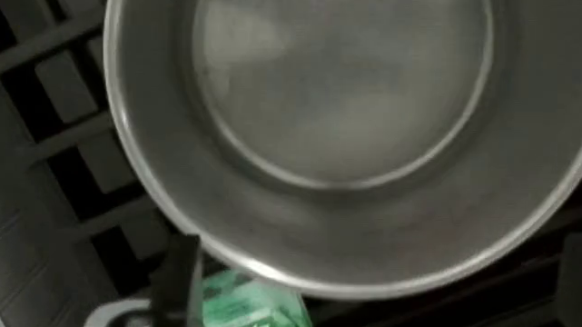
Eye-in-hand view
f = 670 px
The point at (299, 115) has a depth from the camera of 33.3 centimetres.
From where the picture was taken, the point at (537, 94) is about 28.3 centimetres away.
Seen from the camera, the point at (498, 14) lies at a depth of 31.1 centimetres.
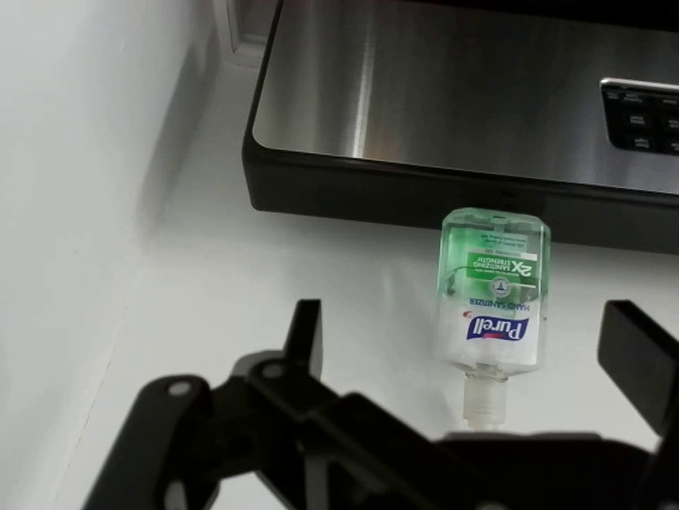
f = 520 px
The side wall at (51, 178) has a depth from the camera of 28.3 centimetres.
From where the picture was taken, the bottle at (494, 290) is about 32.7 centimetres away.
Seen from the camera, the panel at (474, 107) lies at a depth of 36.4 centimetres.
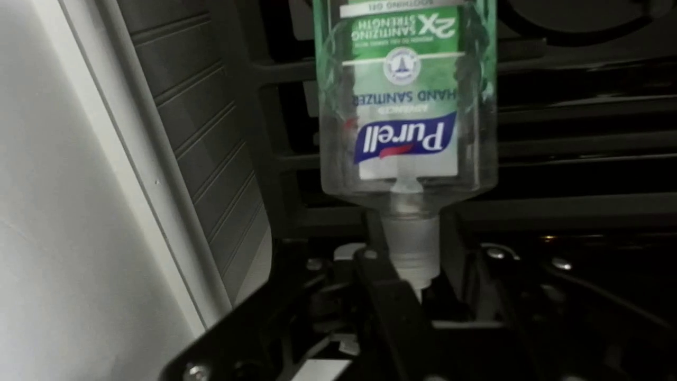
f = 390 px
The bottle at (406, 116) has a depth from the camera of 13.8 centimetres.
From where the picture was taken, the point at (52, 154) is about 20.1 centimetres away.
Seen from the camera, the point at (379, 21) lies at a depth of 13.5 centimetres.
